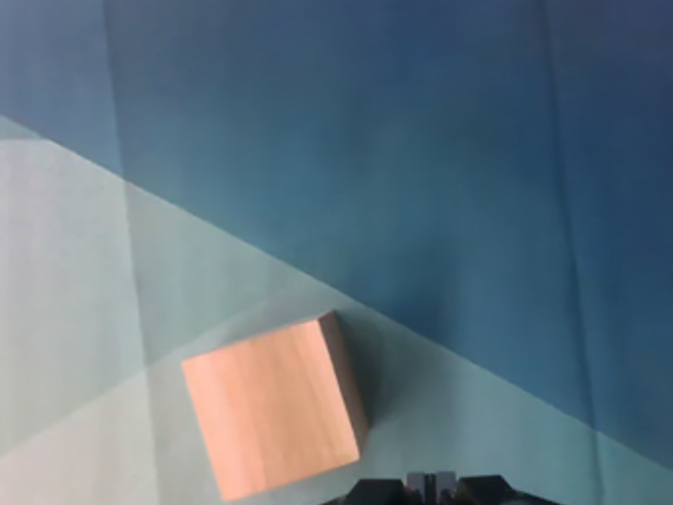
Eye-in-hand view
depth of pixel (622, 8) That's 0.407 m.
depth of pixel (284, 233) That's 0.424 m.
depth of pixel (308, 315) That's 0.422 m.
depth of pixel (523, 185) That's 0.411 m.
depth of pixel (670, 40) That's 0.404 m.
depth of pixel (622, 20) That's 0.407 m.
